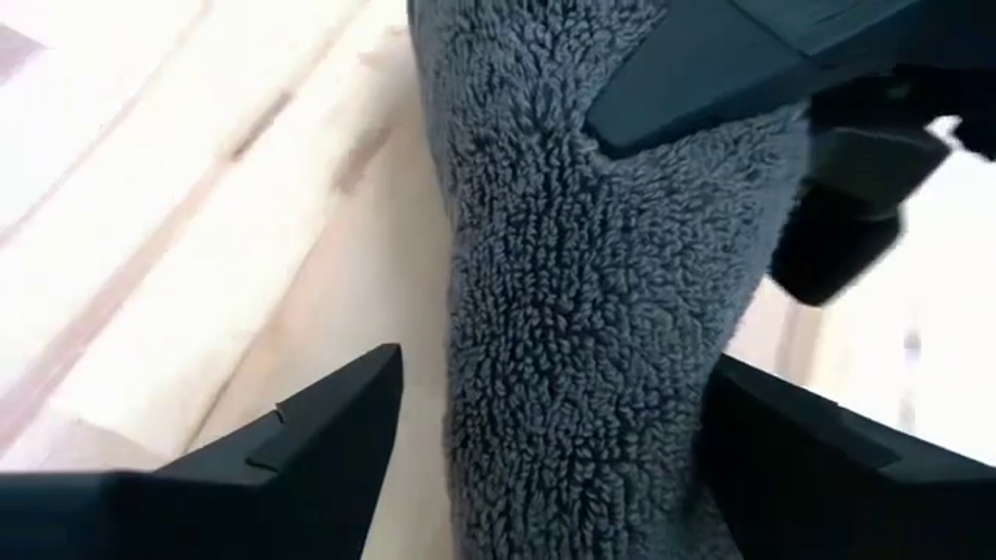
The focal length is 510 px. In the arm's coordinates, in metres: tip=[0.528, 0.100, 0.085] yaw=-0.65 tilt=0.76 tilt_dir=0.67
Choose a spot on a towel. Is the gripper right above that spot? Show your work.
Towel: pixel (607, 313)
Where the gripper would land: (547, 368)
Gap right in the image ≈ -0.001 m
Gap up in the image ≈ 0.002 m
Image right, in the arm's axes = (cos(yaw), sin(yaw)) = (cos(-0.65), sin(-0.65)) = (0.796, -0.605)
Image up, in the arm's axes = (-sin(yaw), cos(yaw)) = (0.605, 0.796)
Move = gap right × image right + gap up × image up = -0.001 × (0.796, -0.605) + 0.002 × (0.605, 0.796) = (0.000, 0.002) m
Target = tip + move = (0.528, 0.100) + (0.000, 0.002) = (0.528, 0.102) m
Length of the move = √(0.000² + 0.002²) = 0.002 m
Lined up (within 0.02 m)? 0.002 < 0.02, so yes
